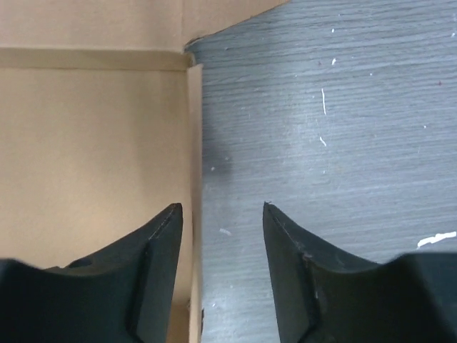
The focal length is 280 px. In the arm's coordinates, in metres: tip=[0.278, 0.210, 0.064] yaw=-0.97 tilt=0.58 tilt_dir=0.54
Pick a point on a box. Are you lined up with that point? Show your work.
Box: at (101, 82)
Spot straight below the gripper: (219, 179)
Offset right in the picture ~ -0.073 m
Offset up in the picture ~ 0.066 m
Picture right, in the arm's axes = (cos(yaw), sin(yaw)) = (cos(-0.97), sin(-0.97)) = (0.565, -0.825)
Picture up, in the arm's axes = (-sin(yaw), cos(yaw)) = (0.825, 0.565)
Move = offset right * picture right + offset up * picture up = -0.073 * (0.565, -0.825) + 0.066 * (0.825, 0.565) = (0.013, 0.098) m
Target = tip + move = (0.278, 0.210) + (0.013, 0.098) = (0.291, 0.308) m
Length of the move = sqrt(0.013**2 + 0.098**2) = 0.099 m
Lined up (within 0.02 m)? 0.099 >= 0.02, so no
